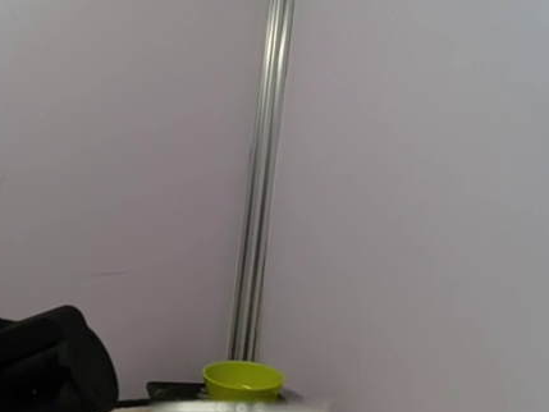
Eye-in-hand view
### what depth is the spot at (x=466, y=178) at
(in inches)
About 30.1 inches.

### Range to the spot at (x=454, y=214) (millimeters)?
774 millimeters, roughly.

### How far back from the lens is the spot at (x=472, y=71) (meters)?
It's 0.766 meters away.

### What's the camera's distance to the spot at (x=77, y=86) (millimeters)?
Somewhere near 848 millimeters.

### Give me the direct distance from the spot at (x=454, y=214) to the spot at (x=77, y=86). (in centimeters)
It comes to 51.5 centimeters.

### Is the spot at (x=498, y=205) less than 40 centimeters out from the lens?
no

